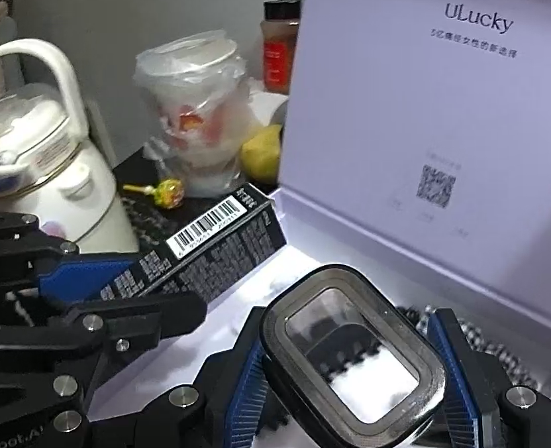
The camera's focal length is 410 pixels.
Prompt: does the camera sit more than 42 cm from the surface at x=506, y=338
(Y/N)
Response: N

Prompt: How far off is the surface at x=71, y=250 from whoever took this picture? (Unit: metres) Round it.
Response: About 0.15 m from the camera.

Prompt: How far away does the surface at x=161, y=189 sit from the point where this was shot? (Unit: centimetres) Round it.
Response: The depth is 37 cm.

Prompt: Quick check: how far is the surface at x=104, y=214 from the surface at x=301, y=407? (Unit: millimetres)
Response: Close to 220 mm.

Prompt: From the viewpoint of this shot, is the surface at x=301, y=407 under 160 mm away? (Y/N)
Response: Y

